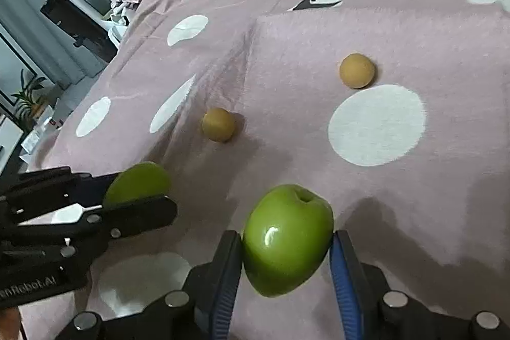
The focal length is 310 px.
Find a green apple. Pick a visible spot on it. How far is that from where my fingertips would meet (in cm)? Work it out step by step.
Where the fingertips would meet: pixel (291, 247), depth ≈ 12.9 cm
Green apple: pixel (288, 229), depth ≈ 10.7 cm
Forward = object depth − fingertip depth = 10.7 − 12.9 = -2.2 cm
Right of the fingertips ≈ -0.1 cm
Down from the fingertips ≈ -1.2 cm
Total distance = √(forward² + right² + down²) = √((-2.2)² + (-0.1)² + (-1.2)²) = 2.5 cm
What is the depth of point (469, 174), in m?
0.149
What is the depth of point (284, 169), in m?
0.215
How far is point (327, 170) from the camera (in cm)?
20.1
